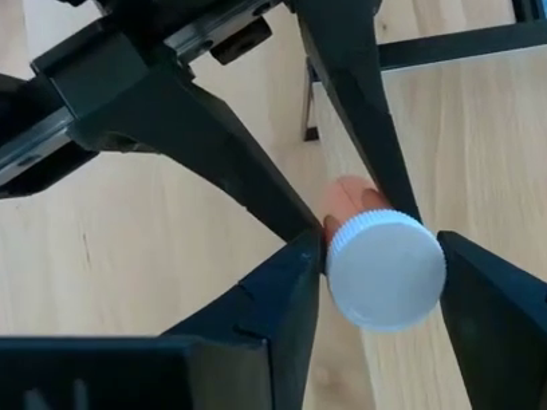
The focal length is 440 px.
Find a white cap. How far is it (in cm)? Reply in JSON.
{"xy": [388, 268], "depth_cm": 9.4}
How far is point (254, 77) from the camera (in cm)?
37.1
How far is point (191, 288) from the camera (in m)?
0.352
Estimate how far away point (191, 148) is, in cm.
11.1
